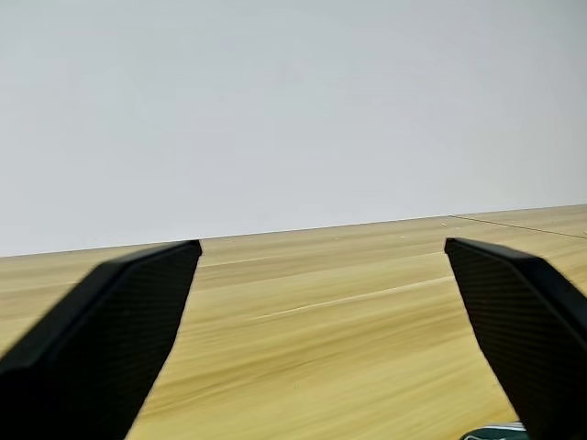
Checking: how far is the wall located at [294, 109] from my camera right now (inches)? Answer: about 28.3 inches
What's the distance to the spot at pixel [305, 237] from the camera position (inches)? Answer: about 29.2 inches
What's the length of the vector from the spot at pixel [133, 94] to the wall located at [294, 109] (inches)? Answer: about 14.6 inches
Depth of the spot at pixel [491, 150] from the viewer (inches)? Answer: about 36.5 inches
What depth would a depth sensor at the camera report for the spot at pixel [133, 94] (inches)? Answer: about 24.2 inches
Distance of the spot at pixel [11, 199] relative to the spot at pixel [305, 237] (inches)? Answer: about 26.0 inches
